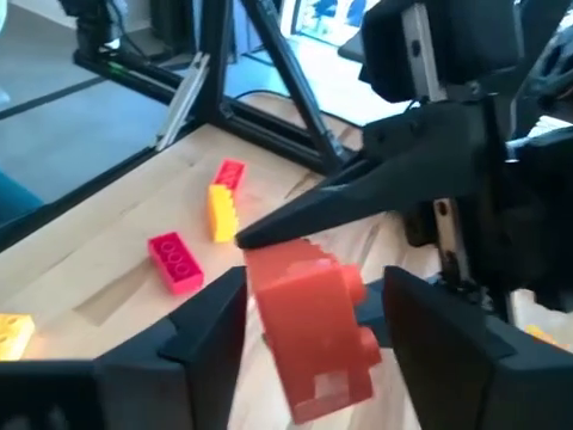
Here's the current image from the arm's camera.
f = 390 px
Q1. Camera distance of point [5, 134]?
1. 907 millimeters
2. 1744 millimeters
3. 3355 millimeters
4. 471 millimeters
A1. 2. 1744 millimeters

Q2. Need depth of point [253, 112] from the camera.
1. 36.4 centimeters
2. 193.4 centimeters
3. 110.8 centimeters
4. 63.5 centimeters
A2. 4. 63.5 centimeters

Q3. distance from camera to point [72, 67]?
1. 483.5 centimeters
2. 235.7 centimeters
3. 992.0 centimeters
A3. 2. 235.7 centimeters

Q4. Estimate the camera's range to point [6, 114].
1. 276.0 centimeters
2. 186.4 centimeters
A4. 2. 186.4 centimeters

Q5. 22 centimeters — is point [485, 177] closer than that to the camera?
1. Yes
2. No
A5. 1. Yes

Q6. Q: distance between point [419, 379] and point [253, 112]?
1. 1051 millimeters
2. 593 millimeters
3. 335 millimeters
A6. 2. 593 millimeters

